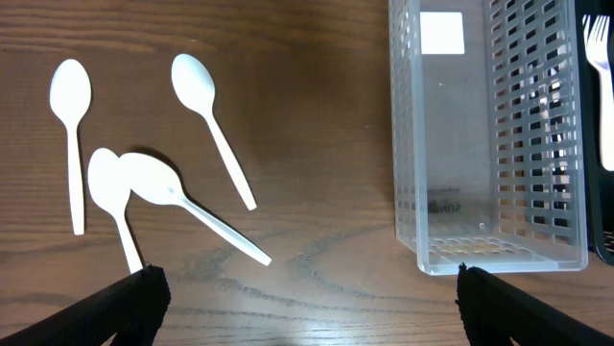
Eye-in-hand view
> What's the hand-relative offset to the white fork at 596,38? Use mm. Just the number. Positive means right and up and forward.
297, 56, 278
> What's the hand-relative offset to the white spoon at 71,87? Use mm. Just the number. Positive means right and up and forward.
-229, 15, 231
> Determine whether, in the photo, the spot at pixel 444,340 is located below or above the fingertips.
below
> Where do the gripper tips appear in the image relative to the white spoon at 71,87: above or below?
below
